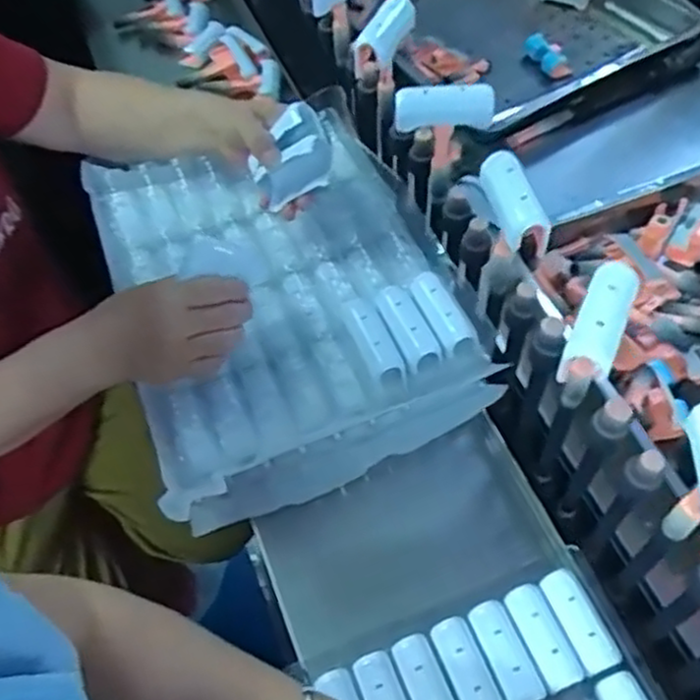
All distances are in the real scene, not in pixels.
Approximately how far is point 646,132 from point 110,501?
41.28 inches

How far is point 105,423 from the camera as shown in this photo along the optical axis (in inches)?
33.22

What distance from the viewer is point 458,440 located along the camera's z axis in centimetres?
69.4

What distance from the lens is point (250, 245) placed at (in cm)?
67.9

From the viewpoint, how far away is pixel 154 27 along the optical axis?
1.017 meters

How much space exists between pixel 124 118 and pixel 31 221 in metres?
0.136

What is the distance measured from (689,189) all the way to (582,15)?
0.420 metres

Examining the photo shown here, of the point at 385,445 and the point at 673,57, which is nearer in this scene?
the point at 385,445

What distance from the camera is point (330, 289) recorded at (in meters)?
0.624

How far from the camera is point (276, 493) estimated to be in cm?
59.1

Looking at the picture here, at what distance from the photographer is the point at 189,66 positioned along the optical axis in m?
0.984

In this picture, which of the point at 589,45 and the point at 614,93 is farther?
the point at 589,45

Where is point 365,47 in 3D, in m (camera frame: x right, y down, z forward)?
(0.013, -0.261, 0.625)

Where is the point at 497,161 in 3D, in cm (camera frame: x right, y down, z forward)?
(10.9, -13.8, 53.3)

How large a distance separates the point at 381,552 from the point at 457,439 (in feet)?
0.501

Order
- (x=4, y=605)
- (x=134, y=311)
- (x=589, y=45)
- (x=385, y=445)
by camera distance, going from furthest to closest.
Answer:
(x=589, y=45)
(x=385, y=445)
(x=134, y=311)
(x=4, y=605)

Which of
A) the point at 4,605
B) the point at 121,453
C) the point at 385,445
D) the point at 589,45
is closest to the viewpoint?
the point at 4,605

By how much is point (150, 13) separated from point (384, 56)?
53.2 cm

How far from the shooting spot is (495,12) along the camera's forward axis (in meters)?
1.199

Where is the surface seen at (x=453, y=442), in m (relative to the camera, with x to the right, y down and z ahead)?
(0.099, 0.089, 0.694)

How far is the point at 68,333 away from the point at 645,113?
1115 millimetres

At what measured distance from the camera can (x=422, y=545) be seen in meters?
0.737

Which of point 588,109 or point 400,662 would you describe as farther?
point 588,109
